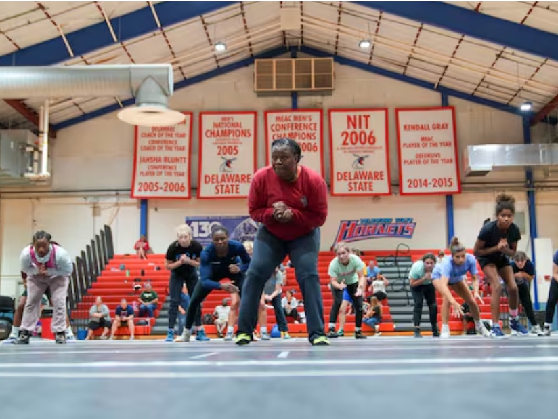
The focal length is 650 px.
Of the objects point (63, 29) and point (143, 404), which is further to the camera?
point (63, 29)

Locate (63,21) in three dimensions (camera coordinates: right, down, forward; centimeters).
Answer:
(-490, -429, 1487)

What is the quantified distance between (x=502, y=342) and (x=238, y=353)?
2378mm

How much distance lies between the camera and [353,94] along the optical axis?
72.2ft

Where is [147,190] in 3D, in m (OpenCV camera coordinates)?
(-4.19, -0.62, 20.79)

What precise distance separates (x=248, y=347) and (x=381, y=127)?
17.2 m

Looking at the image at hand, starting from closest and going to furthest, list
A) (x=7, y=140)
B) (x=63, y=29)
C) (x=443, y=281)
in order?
(x=443, y=281) < (x=63, y=29) < (x=7, y=140)

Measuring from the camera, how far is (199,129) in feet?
69.8

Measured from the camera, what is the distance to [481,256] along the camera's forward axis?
662cm

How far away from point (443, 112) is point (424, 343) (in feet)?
55.3

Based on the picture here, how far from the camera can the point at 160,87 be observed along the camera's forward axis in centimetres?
1309

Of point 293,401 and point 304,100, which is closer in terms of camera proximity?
point 293,401

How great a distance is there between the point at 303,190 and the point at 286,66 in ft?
56.3

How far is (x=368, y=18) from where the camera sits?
59.2ft

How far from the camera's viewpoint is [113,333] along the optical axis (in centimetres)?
1444

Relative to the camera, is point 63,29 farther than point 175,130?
No

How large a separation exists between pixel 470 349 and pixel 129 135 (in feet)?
65.8

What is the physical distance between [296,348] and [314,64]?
17704mm

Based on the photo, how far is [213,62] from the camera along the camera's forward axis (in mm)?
21542

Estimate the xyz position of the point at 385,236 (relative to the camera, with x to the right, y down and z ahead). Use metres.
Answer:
(3.54, 0.91, 21.42)

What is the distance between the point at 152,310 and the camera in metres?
15.9

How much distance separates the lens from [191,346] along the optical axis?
5.51m

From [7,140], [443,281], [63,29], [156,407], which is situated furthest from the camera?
[7,140]
